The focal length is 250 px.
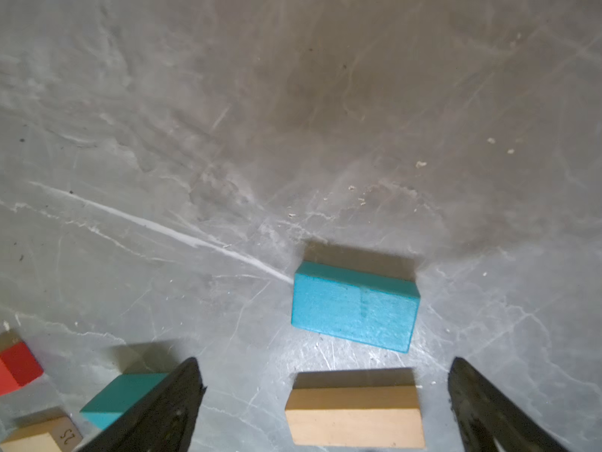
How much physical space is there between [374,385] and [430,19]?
0.17m

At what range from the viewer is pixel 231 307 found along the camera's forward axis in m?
0.16

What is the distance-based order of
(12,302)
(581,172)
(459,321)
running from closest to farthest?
(581,172)
(459,321)
(12,302)

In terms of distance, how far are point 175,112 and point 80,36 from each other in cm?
6.6

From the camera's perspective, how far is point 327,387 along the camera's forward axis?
0.15 m

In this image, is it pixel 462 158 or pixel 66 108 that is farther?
pixel 66 108

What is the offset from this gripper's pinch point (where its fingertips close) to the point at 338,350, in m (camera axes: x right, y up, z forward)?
(0.017, -0.017, 0.052)

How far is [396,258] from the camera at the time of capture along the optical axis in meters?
0.13

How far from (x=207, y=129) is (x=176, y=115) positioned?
0.065ft

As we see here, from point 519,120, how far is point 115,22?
199 millimetres

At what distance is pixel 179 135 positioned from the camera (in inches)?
5.58

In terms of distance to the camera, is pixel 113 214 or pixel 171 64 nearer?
pixel 171 64

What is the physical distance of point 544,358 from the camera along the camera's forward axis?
0.387ft

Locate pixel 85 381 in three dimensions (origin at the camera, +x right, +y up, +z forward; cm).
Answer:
(-17.2, -11.6, 21.1)

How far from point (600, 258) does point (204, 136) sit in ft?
0.64

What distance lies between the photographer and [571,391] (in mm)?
119

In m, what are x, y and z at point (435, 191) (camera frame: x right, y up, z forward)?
(0.063, 0.015, 0.114)

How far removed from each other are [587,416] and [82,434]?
1.184 feet

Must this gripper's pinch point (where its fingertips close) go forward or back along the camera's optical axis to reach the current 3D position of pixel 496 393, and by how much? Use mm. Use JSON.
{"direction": "back", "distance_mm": 24}

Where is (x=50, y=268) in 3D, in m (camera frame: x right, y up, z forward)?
(-0.180, -0.028, 0.191)

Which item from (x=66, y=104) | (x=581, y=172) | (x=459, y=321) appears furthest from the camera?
(x=66, y=104)

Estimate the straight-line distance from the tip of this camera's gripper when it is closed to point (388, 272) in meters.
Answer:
0.06

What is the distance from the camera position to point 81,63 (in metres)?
0.15

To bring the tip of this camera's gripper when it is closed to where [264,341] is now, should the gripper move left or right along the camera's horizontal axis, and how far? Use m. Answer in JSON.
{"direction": "left", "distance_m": 0.028}

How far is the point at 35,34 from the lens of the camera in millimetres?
150

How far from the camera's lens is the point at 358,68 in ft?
0.37

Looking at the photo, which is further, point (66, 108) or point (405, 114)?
point (66, 108)
